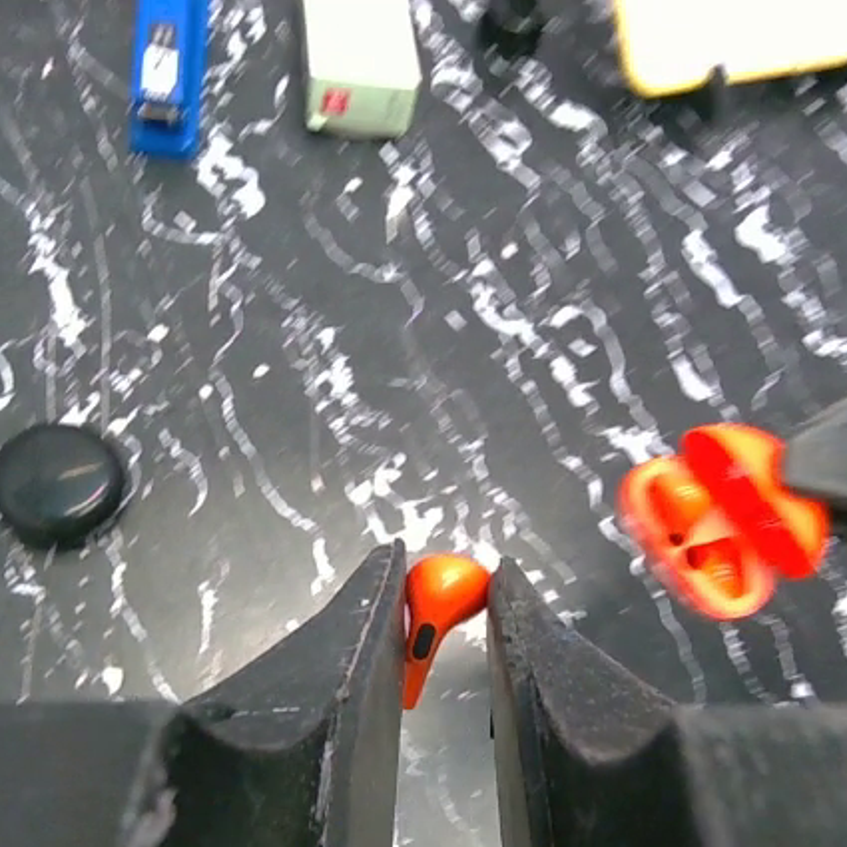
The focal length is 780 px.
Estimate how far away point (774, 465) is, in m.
0.197
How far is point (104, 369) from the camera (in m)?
0.340
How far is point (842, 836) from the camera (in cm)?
3.3
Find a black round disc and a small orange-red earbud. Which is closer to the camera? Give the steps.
Black round disc: pixel (58, 485), depth ≈ 29.6 cm
Small orange-red earbud: pixel (447, 582), depth ≈ 14.0 cm
Compare the depths: 14.0 < 29.6
Closer to the camera: small orange-red earbud
